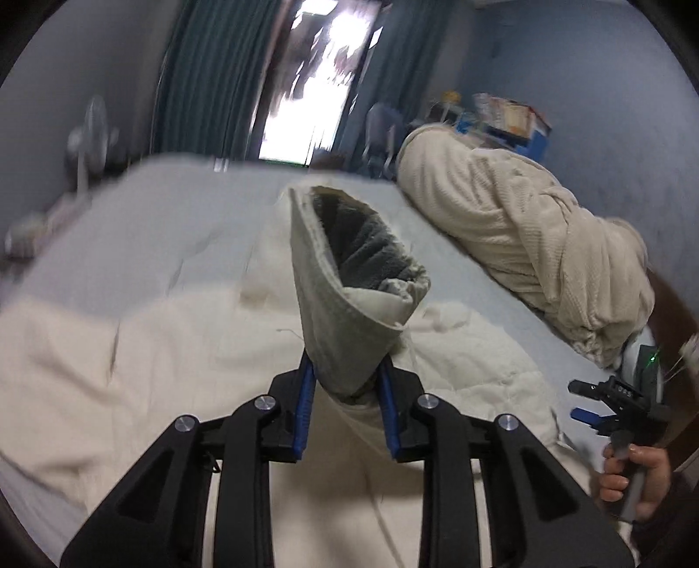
- Give a pixel on a bunched cream blanket, and its distance along the optical axis in meters. Write "not visible" for anything that's not in the picture.
- column 524, row 236, 0.61 m
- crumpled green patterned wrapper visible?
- No
